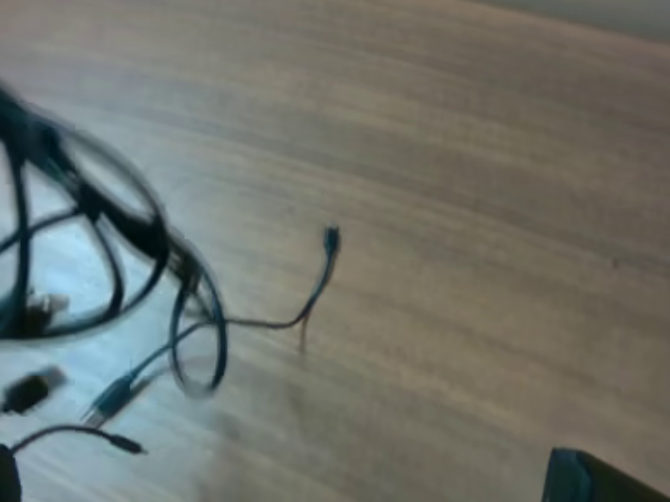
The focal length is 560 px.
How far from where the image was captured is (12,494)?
0.289 ft

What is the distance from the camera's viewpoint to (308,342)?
1.311ft

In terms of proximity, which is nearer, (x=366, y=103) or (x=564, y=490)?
(x=564, y=490)

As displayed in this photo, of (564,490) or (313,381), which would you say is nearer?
(564,490)

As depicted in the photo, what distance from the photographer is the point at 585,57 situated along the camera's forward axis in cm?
52.0

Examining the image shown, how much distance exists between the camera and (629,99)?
49.5cm

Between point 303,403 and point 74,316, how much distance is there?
191mm

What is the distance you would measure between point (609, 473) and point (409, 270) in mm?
342

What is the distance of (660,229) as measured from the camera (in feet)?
1.43

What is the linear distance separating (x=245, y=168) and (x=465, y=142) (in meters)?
0.19

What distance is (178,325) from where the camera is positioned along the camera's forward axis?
408mm

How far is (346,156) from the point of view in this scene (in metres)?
0.48

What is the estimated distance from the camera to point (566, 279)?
1.376 feet

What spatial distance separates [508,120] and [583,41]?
0.388 feet

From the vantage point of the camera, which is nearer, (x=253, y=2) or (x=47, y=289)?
(x=47, y=289)

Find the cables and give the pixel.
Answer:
(72, 274)

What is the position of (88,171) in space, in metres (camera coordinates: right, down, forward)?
(-0.219, -0.071, 0.476)

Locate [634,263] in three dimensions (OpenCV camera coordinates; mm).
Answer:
(219, 10, 424)
